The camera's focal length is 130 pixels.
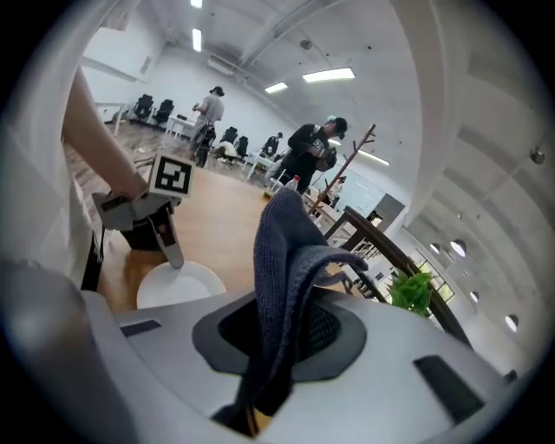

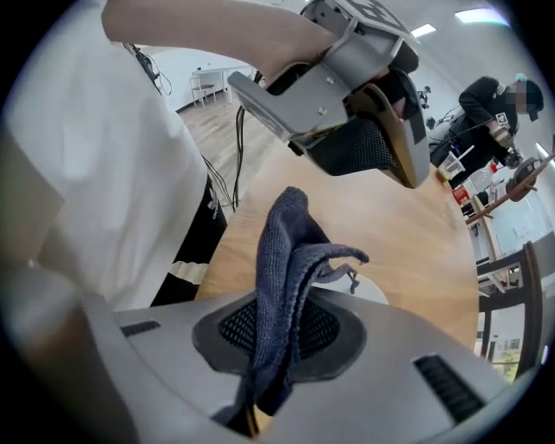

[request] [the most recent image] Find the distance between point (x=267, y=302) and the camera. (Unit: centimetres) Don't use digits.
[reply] seven centimetres
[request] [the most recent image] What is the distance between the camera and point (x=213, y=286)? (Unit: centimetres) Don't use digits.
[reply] twelve centimetres
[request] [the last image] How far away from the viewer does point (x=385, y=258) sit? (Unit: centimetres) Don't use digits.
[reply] sixteen centimetres
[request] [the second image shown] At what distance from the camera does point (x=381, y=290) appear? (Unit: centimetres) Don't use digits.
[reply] thirteen centimetres
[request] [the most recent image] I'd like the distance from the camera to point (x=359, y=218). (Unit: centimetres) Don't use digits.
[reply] eighteen centimetres
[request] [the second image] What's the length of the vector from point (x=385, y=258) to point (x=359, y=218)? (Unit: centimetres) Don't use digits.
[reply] seven centimetres
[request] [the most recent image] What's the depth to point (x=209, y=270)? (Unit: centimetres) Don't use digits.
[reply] thirteen centimetres
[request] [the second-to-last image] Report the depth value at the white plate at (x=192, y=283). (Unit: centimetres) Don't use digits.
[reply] twenty centimetres
